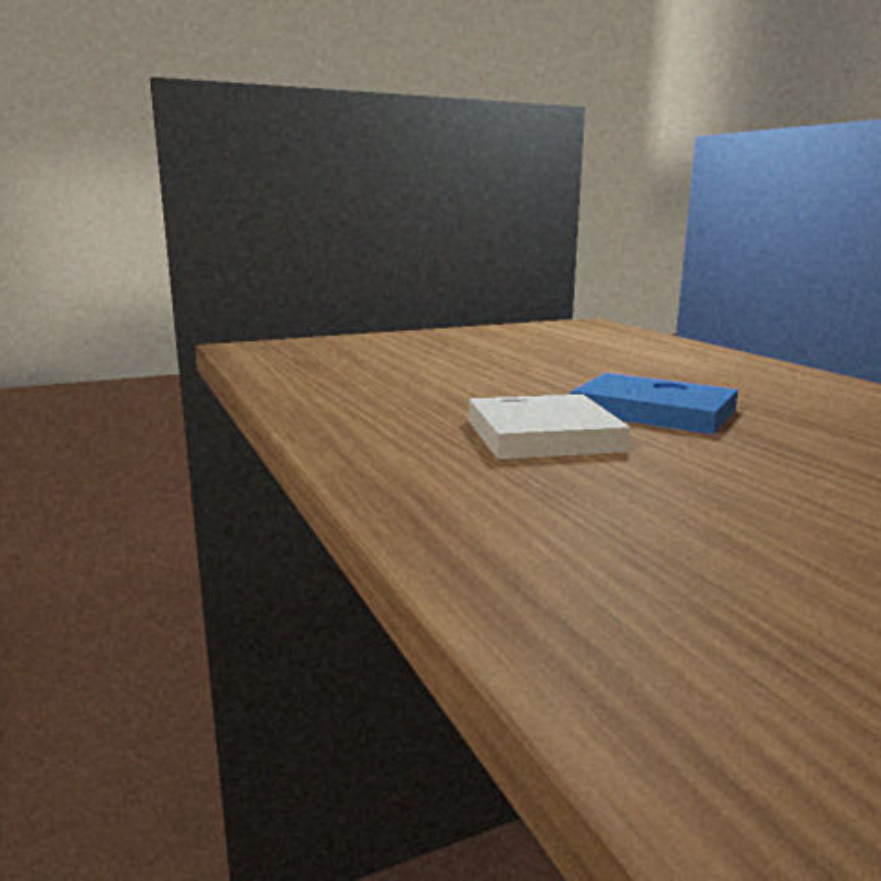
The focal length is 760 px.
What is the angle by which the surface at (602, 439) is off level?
Around 90 deg.
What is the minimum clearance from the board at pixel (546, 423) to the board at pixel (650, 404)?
Around 0.5 cm.
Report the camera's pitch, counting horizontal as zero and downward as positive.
Around 18 deg.
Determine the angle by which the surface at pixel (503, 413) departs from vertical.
Around 90 deg.
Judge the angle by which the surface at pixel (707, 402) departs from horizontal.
Around 1 deg.
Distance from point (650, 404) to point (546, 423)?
Around 9.8 cm.
